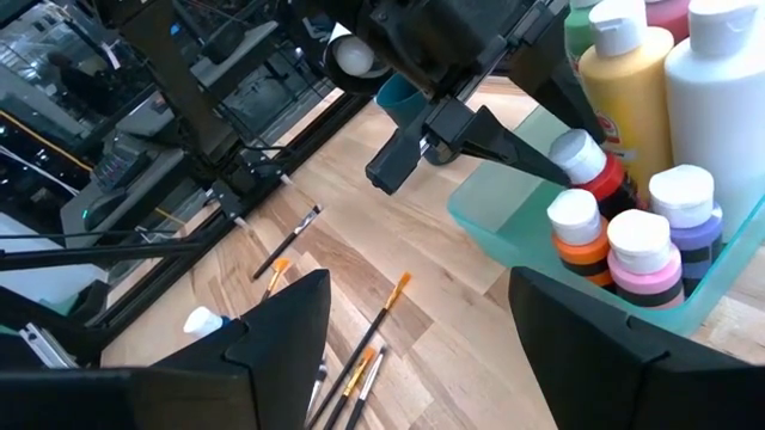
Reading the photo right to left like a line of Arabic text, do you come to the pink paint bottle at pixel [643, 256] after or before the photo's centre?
Before
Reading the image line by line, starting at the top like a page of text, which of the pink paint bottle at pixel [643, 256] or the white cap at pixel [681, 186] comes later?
The pink paint bottle
